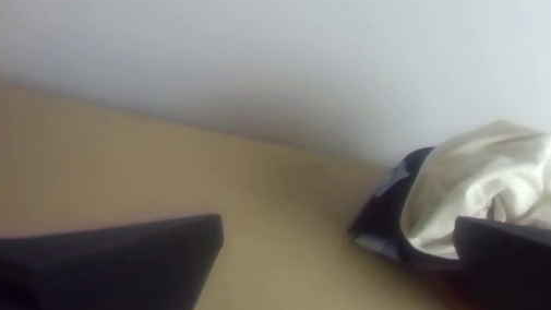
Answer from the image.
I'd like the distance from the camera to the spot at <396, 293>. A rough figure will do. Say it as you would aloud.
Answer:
Fourteen inches.
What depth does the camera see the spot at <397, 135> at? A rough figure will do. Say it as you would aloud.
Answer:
Twenty-six inches.
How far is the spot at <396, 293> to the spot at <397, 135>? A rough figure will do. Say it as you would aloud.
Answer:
Fourteen inches.
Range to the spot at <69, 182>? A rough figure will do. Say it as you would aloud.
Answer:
Eighteen inches.
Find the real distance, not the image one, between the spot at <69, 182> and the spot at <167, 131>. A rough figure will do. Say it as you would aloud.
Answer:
Seven inches.
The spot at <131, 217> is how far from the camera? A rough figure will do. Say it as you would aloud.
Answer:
Seventeen inches.
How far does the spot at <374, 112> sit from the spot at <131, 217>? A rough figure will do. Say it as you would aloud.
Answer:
Seventeen inches.
